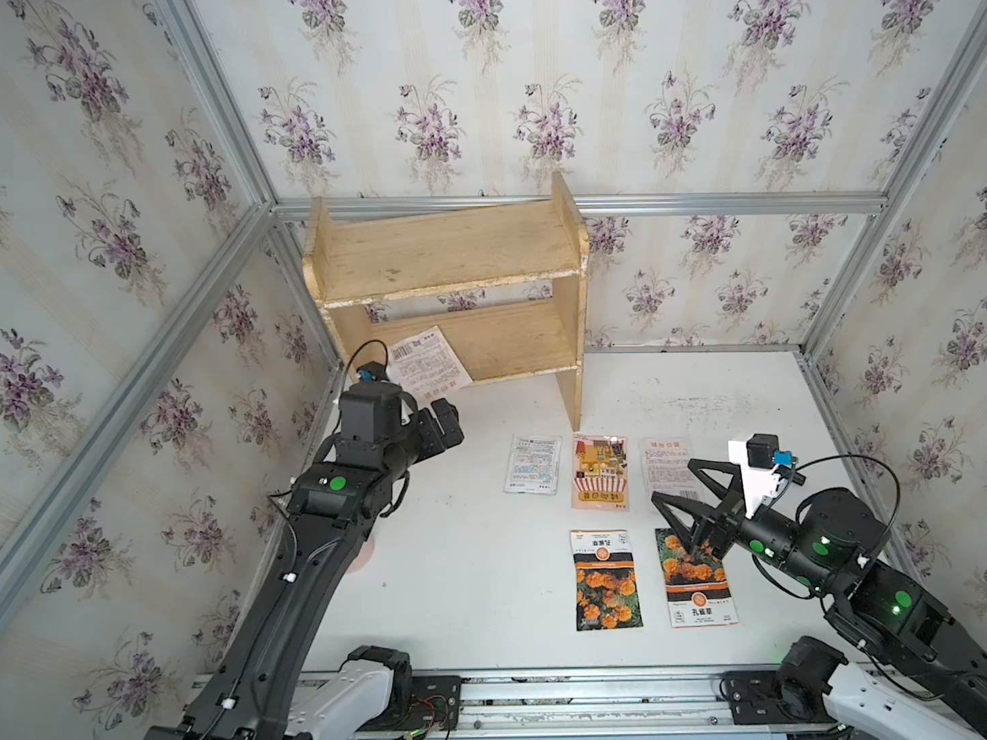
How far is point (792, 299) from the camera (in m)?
1.17
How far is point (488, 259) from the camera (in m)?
0.76
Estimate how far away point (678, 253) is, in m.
1.08
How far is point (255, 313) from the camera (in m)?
0.94
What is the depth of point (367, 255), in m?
0.77
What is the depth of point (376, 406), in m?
0.54
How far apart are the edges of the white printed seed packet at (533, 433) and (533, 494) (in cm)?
13.5
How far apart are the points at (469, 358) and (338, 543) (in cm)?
50.5
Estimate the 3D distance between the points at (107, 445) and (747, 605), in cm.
94.0
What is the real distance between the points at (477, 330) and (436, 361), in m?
0.11
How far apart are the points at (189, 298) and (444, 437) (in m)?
0.46
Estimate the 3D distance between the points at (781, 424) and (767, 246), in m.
0.39
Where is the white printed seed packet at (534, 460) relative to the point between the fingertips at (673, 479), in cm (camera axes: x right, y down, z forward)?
-19.6, 2.5, 38.5
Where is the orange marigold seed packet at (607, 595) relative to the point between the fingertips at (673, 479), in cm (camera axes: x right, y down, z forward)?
-6.4, 23.4, 20.9
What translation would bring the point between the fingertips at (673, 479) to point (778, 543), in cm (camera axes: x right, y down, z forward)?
9.4, 5.6, -9.3
